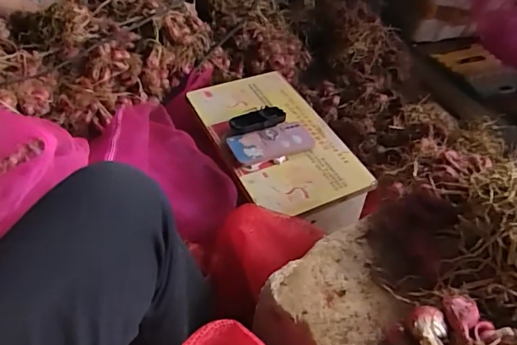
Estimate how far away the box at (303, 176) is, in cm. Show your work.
Endpoints: (214, 84), (343, 227)
Physical size ≈ 39.7 cm
Apparent size = √((343 − 214)² + (227 − 84)²) = 193 px
Focal length ≈ 470 px
Distance = focal length × physical size ÷ apparent size = 470 × 39.7 ÷ 193 = 96.7 cm
